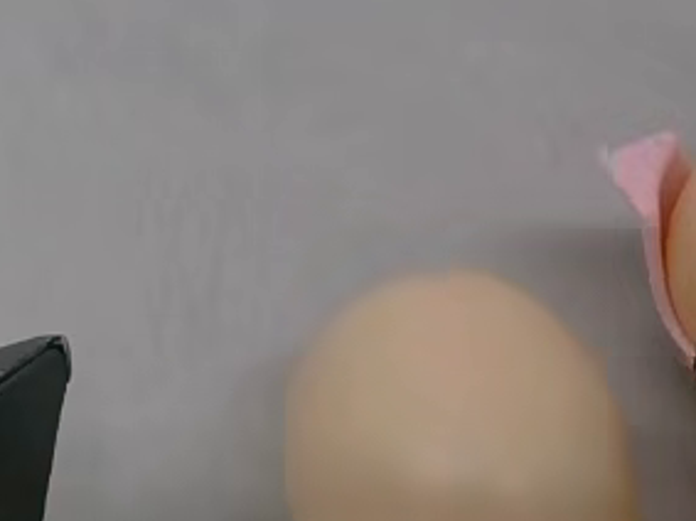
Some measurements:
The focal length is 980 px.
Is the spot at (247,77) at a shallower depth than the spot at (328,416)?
no
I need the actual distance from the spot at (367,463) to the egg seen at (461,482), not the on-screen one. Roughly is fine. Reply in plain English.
1 centimetre
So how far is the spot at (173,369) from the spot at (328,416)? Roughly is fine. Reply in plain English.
4 centimetres
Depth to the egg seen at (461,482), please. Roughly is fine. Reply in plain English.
It's 9 centimetres away.
